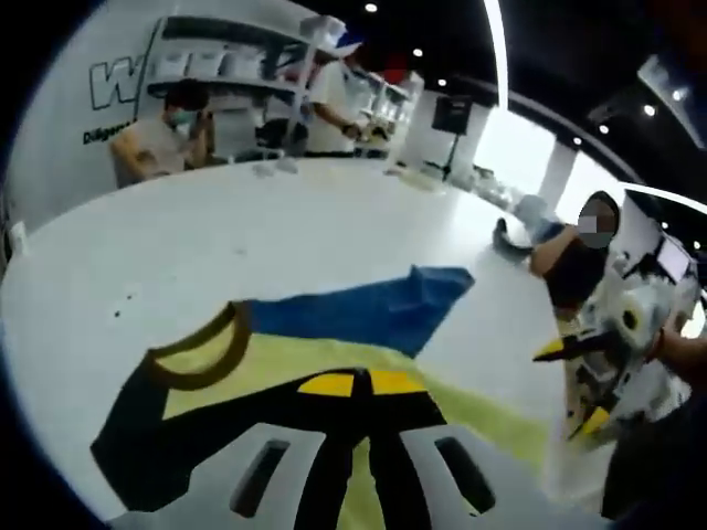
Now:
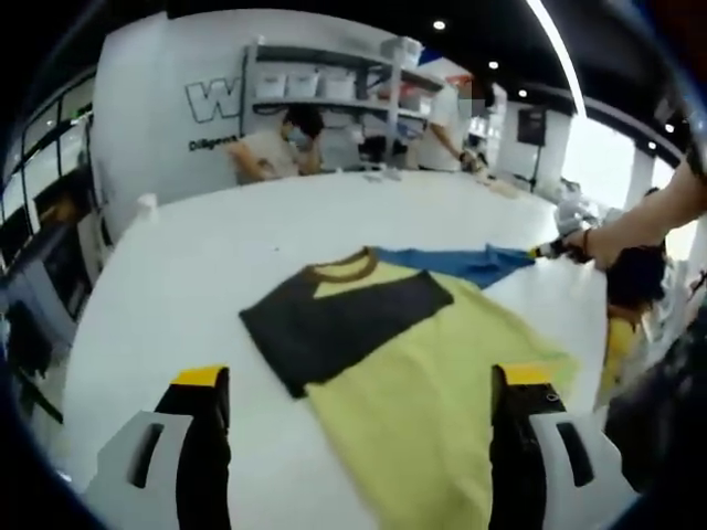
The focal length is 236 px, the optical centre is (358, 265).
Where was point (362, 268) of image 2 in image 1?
[226, 351]
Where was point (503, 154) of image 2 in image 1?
[414, 139]
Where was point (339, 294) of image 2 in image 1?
[194, 412]
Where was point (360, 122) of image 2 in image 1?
[264, 104]
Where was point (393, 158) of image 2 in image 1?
[294, 144]
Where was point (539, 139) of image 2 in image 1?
[459, 128]
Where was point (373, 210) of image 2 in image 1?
[253, 221]
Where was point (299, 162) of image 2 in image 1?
[187, 152]
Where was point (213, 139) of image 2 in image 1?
[108, 128]
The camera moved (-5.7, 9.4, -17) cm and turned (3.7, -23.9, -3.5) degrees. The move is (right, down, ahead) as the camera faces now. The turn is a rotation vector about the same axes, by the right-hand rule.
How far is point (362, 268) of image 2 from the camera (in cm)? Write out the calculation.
Same point in image 1: (226, 351)
Lens distortion: too large to triangulate
Depth ≈ 40.8 cm
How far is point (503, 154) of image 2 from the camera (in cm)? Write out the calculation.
Same point in image 1: (414, 139)
Lens distortion: too large to triangulate
Depth ≈ 381.1 cm
